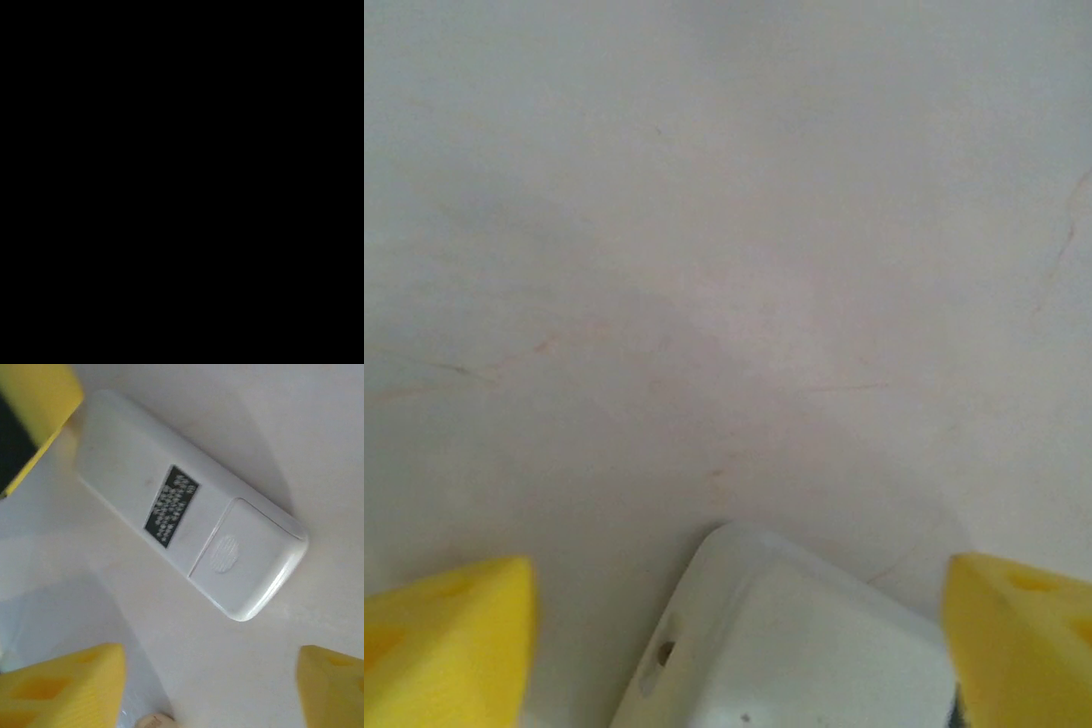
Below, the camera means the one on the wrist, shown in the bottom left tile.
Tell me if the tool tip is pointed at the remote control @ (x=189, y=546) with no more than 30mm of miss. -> Yes.
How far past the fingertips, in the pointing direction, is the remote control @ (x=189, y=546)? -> Approx. 5.8cm.
